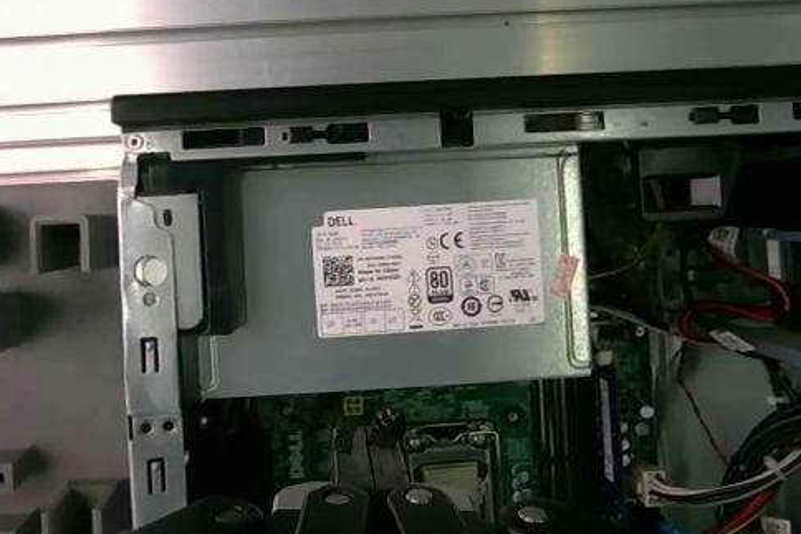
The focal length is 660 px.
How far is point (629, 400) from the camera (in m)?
0.36
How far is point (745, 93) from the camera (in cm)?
21.5
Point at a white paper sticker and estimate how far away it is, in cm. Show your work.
Pixel: (429, 267)
Edge pixels: (315, 275), (540, 262)
Apparent size = √((540 - 315)² + (275 - 262)²) = 225 px
True size ≈ 7.6 cm
Distance from the camera = focal length × true size / apparent size = 660 × 7.6 / 225 = 22.3 cm
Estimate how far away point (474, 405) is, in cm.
36.0
